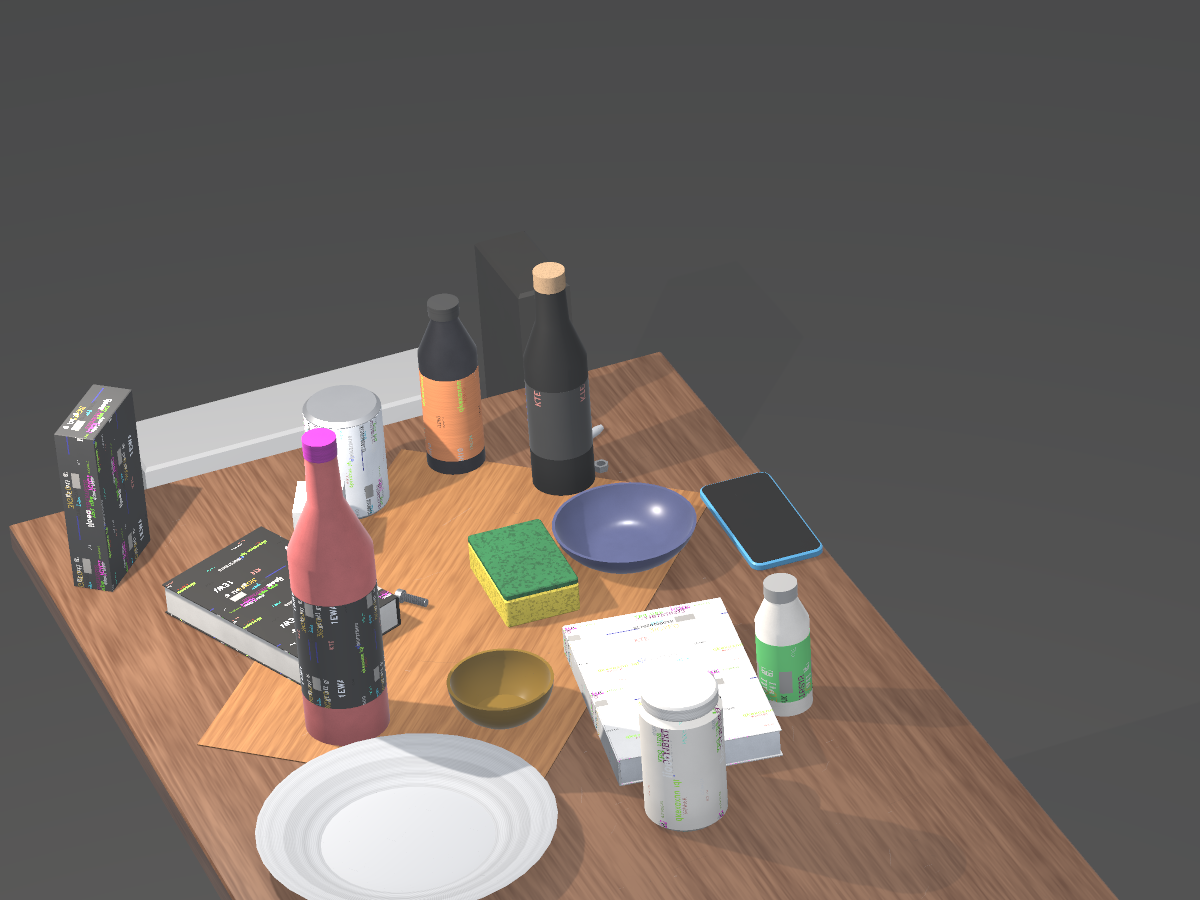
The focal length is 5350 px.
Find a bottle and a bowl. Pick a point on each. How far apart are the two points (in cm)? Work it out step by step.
Bottle: at (336, 607), depth ≈ 466.7 cm
Bowl: at (500, 687), depth ≈ 479.4 cm
Gap across the image ≈ 16.0 cm
Depth gap = 479.4 - 466.7 = 12.7 cm
Total distance = √(gap across the image² + depth gap²) = √(16.0² + 12.7²) = 20.4 cm
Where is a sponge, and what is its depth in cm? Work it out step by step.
Position in the image: (524, 573)
Edge pixels: (480, 583), (567, 562)
Size in the image = √((567 - 480)² + (583 - 562)²) = 89 px
Real size ≈ 8.2 cm
Distance from the camera = focal length × real size / size in the image = 5350 × 8.2 / 89 = 492.9 cm
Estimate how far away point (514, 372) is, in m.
6.238
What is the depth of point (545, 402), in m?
5.014
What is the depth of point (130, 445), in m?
4.970
